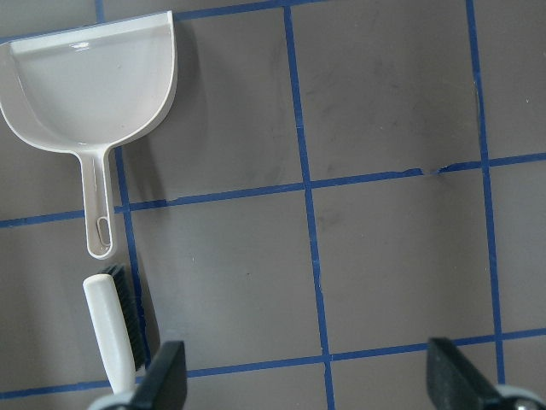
Estimate from the photo: is the dustpan handle at (95, 170) more than 800 mm from the gripper's fingertips in a straight line?
No.

i want the white brush handle at (99, 288) where the dustpan handle at (95, 170) is. how far left/right, up/down and forward/back in camera terms?
Left by 0 mm; up by 143 mm; back by 8 mm.

